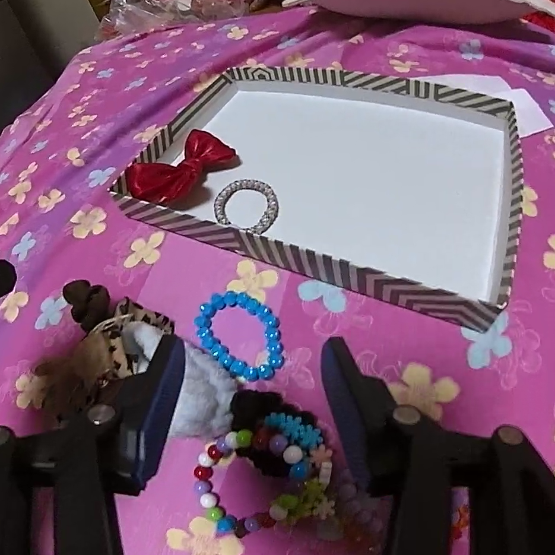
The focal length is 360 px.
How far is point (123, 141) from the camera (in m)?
0.442
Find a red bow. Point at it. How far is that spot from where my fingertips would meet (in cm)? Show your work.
Where the fingertips would meet: pixel (251, 352), depth ~ 12.9 cm
Red bow: pixel (151, 181), depth ~ 32.1 cm
Forward = object depth - fingertip depth = 32.1 - 12.9 = 19.2 cm
Right of the fingertips ~ -9.0 cm
Down from the fingertips ~ -10.1 cm
Total distance = sqrt(forward**2 + right**2 + down**2) = sqrt(19.2**2 + (-9.0)**2 + (-10.1)**2) = 23.5 cm
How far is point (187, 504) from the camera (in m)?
0.178
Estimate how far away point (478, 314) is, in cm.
17.7
